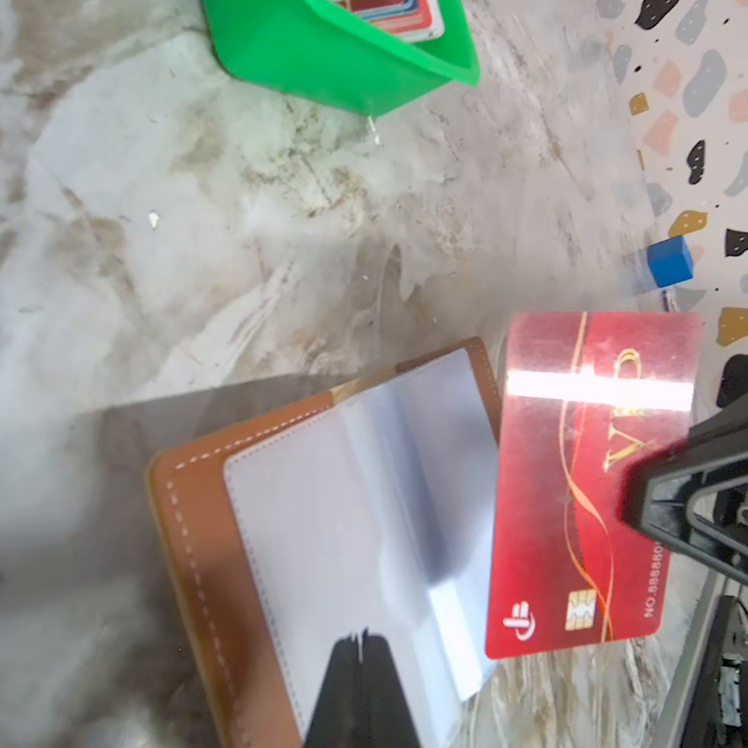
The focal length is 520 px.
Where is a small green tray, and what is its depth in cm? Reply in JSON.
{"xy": [298, 46], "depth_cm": 14.3}
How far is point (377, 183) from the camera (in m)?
0.200
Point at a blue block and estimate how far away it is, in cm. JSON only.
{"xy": [670, 259], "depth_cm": 48.8}
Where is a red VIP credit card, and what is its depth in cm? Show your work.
Pixel: (598, 394)
Opposite edges: (578, 645), (606, 313)
Apparent size = √((606 − 578)² + (645 − 313)²) = 333 px
True size ≈ 8.3 cm
Distance from the camera = focal length × true size ÷ apparent size = 520 × 8.3 ÷ 333 = 13.0 cm
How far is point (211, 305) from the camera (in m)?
0.134
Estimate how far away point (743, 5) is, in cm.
55.5
